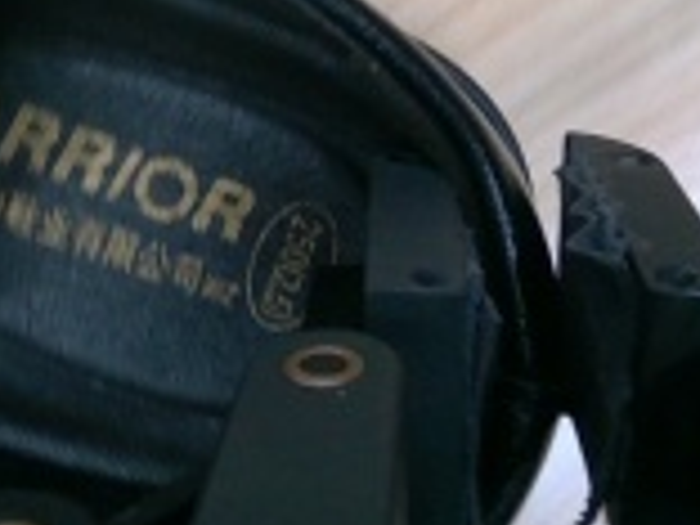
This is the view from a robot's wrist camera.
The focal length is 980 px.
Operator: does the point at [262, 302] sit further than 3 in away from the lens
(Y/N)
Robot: Y
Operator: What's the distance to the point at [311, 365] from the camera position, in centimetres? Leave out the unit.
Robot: 7.9
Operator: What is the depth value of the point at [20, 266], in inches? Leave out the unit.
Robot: 7.0
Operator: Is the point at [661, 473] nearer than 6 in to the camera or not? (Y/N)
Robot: Y
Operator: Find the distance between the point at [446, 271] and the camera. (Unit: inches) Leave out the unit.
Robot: 3.5
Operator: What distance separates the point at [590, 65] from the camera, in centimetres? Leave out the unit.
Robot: 18.2
